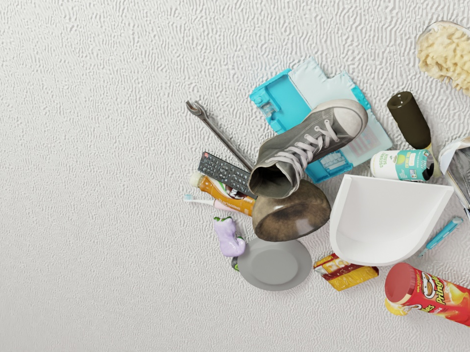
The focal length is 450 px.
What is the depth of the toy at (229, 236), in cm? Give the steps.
Edges: (224, 218), (236, 256)
Real size parallel to the image plane ≈ 9.5 cm
Size in pixels = √((236 - 224)² + (256 - 218)²) = 40 px
Depth = focal length · real size / size in pixels = 450 · 9.5 / 40 = 106.9 cm
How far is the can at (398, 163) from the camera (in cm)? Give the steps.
Edges: (369, 165), (434, 165)
Real size parallel to the image plane ≈ 11.5 cm
Size in pixels = 434 - 369 = 65 px
Depth = focal length · real size / size in pixels = 450 · 11.5 / 65 = 79.6 cm
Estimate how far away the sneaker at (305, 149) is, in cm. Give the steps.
Edges: (252, 192), (354, 100)
Real size parallel to the image plane ≈ 24.1 cm
Size in pixels = √((354 - 252)² + (192 - 100)²) = 137 px
Depth = focal length · real size / size in pixels = 450 · 24.1 / 137 = 79.2 cm
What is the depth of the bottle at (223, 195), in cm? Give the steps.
Edges: (190, 184), (255, 200)
Real size parallel to the image plane ≈ 14.6 cm
Size in pixels = √((255 - 190)² + (200 - 184)²) = 67 px
Depth = focal length · real size / size in pixels = 450 · 14.6 / 67 = 98.1 cm
